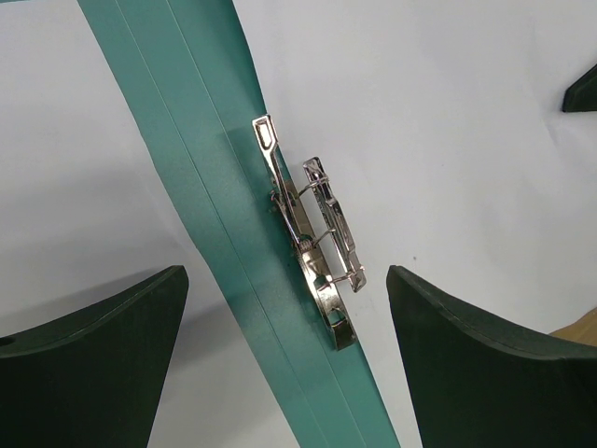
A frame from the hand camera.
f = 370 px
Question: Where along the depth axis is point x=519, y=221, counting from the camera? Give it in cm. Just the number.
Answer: 29.1

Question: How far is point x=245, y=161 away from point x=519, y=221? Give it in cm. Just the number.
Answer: 23.4

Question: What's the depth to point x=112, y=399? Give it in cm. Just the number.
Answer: 9.2

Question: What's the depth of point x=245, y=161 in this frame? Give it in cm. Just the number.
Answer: 17.5

